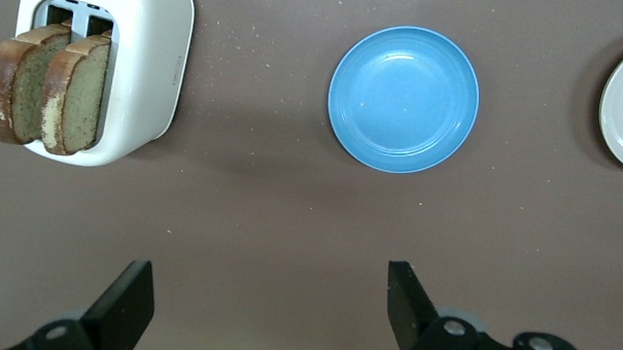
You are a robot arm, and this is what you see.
**How far is the slice at pixel 22,58 in front of your fingers, counting only the gripper's forward direction? In m, please.**
about 0.178 m

**what sideways move puts the gripper in line with the blue plate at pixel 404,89? In m, please.**
0.155 m to the right

**Which way, and how far, should the hand shift sideways to be centered on the slice at pixel 22,58? In m, please.**
0.222 m to the left

**How much reach is still needed along the approach axis to get level with the blue plate? In m, please.**
about 0.384 m

